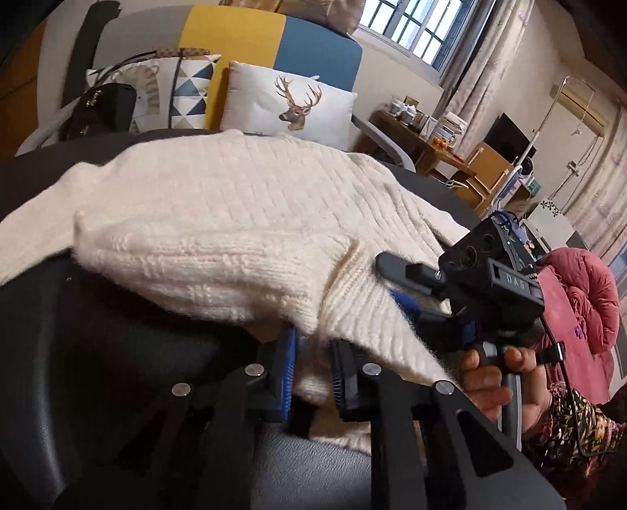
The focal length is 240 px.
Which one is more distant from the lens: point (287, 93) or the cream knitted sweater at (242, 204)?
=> Point (287, 93)
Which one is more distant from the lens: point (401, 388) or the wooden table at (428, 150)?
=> The wooden table at (428, 150)
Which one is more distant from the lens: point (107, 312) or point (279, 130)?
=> Point (279, 130)
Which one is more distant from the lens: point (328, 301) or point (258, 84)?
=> Point (258, 84)
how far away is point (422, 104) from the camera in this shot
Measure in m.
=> 1.332 m
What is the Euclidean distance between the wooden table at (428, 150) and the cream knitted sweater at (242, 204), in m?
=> 1.215 m
